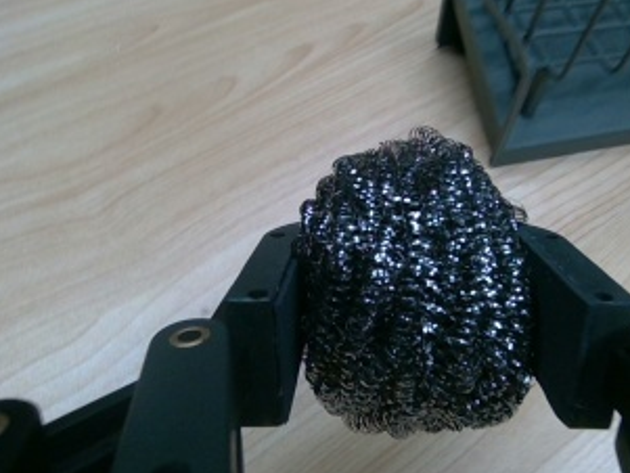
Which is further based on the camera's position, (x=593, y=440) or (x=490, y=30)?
(x=490, y=30)

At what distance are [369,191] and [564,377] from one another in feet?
0.156

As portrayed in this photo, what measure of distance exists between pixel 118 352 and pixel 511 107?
19.4 cm

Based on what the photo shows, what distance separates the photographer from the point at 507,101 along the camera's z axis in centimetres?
20.7

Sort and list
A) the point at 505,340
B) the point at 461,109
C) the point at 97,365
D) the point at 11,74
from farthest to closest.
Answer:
1. the point at 11,74
2. the point at 461,109
3. the point at 97,365
4. the point at 505,340

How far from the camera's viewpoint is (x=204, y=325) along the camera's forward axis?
0.075m

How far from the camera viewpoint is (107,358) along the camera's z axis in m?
0.183

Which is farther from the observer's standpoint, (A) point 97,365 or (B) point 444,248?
(A) point 97,365

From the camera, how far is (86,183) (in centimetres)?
22.3

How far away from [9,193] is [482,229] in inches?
8.68

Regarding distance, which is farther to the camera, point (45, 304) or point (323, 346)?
point (45, 304)

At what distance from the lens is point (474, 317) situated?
0.251 feet

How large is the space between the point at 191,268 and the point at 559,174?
18.0cm

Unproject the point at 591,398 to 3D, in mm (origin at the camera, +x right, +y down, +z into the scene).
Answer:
(46, 27, 71)

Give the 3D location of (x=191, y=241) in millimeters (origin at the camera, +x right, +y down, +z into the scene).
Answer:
(-53, 2, 206)

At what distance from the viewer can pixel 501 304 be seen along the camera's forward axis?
0.254 feet

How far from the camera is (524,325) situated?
0.079 metres

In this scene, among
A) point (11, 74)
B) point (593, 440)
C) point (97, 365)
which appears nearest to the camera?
point (593, 440)

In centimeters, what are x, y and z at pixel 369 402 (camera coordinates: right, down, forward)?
(1.0, 3.1, 8.5)

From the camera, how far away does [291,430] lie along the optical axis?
6.54 inches

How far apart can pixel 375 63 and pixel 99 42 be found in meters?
0.158

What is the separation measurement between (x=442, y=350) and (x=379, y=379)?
1.3cm

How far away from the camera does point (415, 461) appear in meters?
0.158
